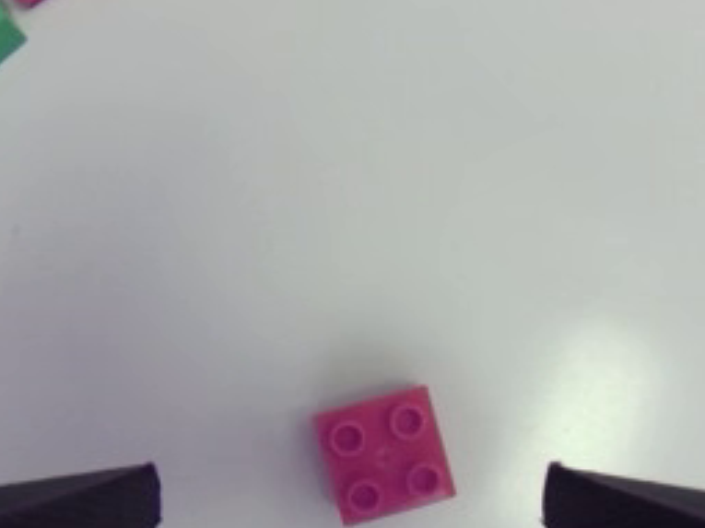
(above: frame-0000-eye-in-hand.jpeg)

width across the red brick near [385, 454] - 3.1 cm
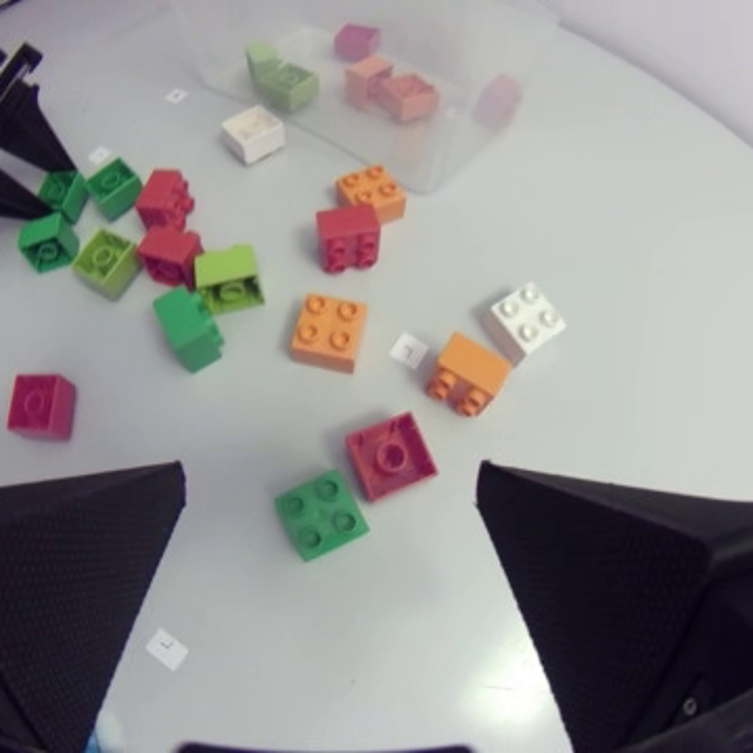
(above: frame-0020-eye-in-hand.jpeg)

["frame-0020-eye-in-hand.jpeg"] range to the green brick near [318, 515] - 19.5 cm
